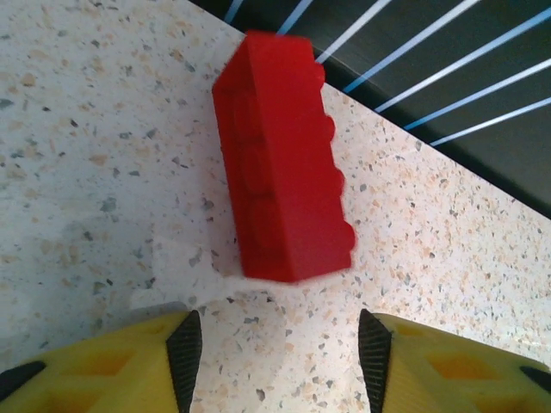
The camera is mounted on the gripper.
[INFO] the red lego at pixel (284, 164) or the surface at (454, 67) farther away: The surface at (454, 67).
[INFO] the surface at (525, 121) camera distance: 13.5 cm.
[INFO] true distance the surface at (294, 19) to the red lego at pixel (284, 164): 6.0 cm.
